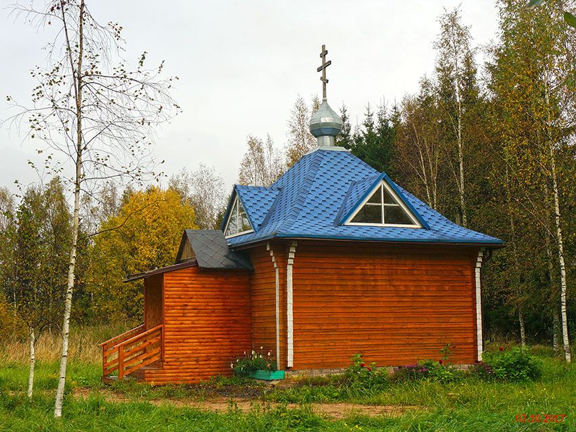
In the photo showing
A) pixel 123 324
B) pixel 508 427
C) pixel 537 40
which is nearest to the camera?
pixel 508 427

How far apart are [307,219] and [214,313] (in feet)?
9.14

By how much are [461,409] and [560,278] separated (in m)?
11.0

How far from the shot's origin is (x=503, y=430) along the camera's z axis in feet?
23.6

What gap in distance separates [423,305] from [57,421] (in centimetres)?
802

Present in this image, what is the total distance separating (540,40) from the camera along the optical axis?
16.5m

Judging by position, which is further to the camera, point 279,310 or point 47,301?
point 279,310

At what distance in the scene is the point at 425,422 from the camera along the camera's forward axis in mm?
7582

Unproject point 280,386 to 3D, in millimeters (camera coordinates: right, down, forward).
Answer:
(-129, 3114, 11789)

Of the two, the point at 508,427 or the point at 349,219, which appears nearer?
the point at 508,427

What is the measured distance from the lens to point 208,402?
10477 mm

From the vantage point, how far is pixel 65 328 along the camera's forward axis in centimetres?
793

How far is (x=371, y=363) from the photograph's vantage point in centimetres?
1242

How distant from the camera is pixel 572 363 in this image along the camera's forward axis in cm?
1517

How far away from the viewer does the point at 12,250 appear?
9484 millimetres

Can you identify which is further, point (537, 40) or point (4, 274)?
point (537, 40)

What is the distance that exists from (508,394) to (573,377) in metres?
3.20

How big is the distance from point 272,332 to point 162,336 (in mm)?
2192

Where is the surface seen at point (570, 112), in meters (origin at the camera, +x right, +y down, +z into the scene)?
(7.55, -2.76, 17.33)

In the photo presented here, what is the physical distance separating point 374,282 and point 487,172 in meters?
12.3

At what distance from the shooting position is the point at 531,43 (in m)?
16.9

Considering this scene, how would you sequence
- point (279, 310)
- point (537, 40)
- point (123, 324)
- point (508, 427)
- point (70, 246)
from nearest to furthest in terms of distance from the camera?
point (508, 427) → point (70, 246) → point (279, 310) → point (537, 40) → point (123, 324)

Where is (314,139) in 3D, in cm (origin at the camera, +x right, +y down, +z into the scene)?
(120, -352, 2991)
